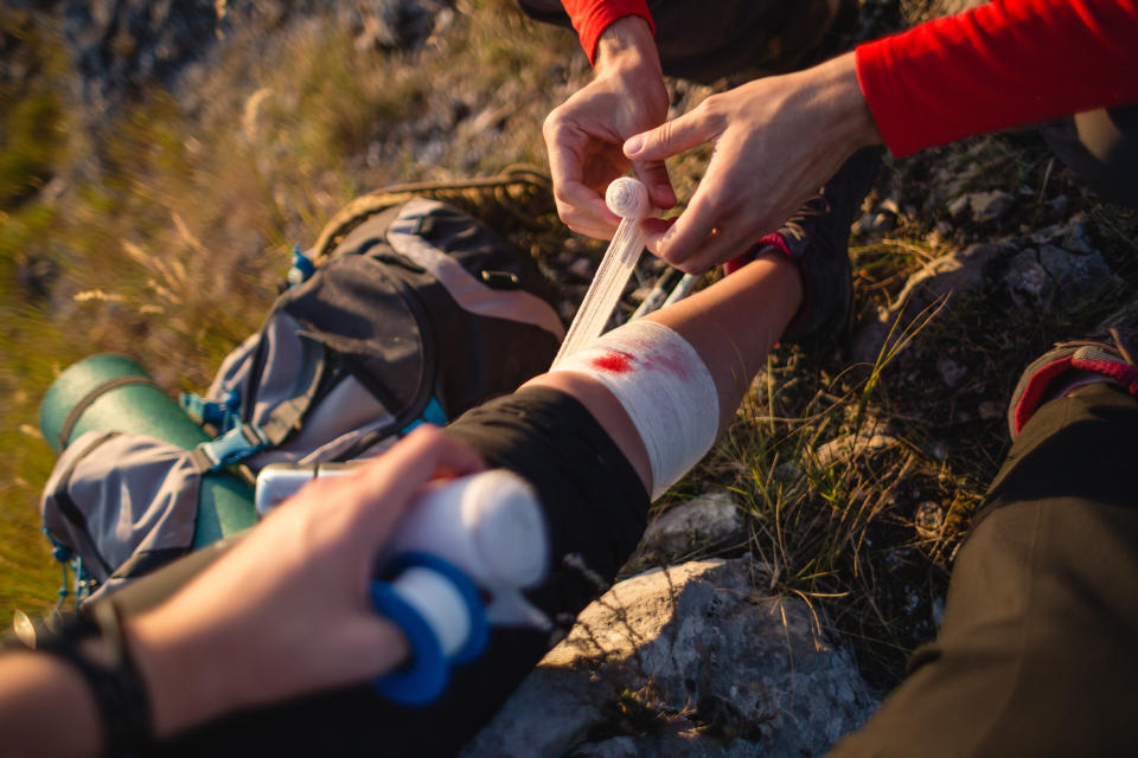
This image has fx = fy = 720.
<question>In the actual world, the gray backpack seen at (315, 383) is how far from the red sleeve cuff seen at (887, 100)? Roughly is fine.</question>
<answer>51 centimetres</answer>
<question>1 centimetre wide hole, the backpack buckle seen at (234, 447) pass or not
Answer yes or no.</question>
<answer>no</answer>
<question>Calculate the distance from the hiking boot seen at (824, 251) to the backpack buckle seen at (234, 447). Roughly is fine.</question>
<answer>56 centimetres</answer>
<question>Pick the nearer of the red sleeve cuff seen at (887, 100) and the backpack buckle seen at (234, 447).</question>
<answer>the red sleeve cuff</answer>
